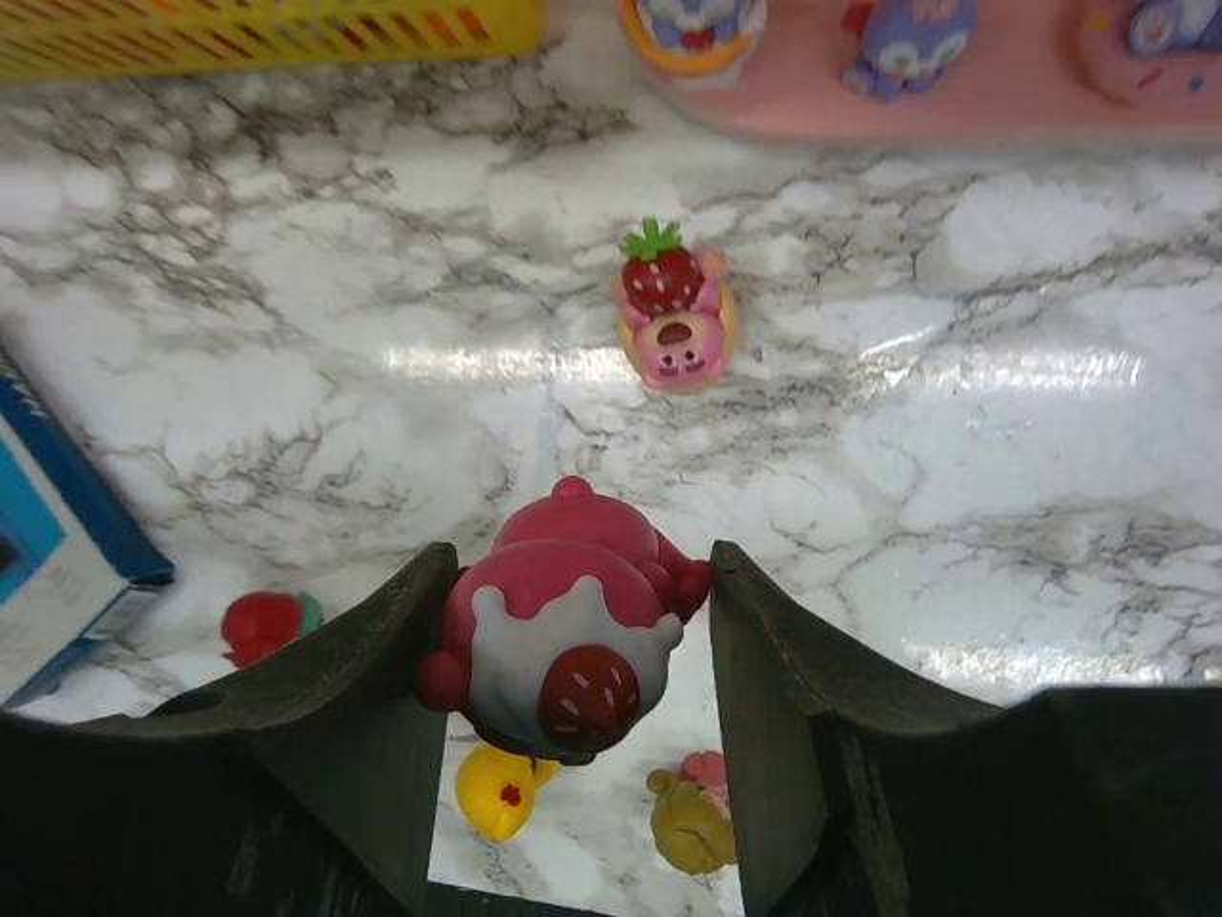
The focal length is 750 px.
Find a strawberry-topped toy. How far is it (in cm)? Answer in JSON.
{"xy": [673, 295], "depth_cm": 29.6}
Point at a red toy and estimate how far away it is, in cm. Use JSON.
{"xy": [562, 629], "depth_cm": 10.9}
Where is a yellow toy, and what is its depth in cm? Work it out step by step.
Location: (499, 782)
Endpoints: (463, 764), (533, 807)
Size in pixels = √((533 − 463)² + (807 − 764)²) = 82 px
Real size ≈ 3.6 cm
Distance from the camera = focal length × real size / size in pixels = 750 × 3.6 / 82 = 32.9 cm
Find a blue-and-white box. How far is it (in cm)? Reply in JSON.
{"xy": [83, 572], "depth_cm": 37.7}
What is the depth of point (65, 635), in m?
0.38
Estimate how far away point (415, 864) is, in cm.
10.2
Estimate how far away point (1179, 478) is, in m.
0.31
